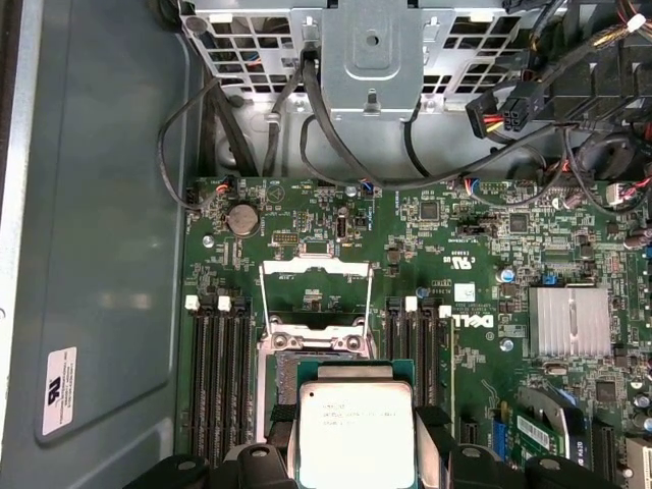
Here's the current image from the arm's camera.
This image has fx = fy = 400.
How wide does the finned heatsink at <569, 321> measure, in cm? I'd say 5cm.
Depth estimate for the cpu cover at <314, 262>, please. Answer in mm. I'd say 263mm.
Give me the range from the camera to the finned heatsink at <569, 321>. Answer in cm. I'd estimate 24cm.
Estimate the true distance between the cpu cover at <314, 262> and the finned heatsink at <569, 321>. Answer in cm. Close to 16cm.
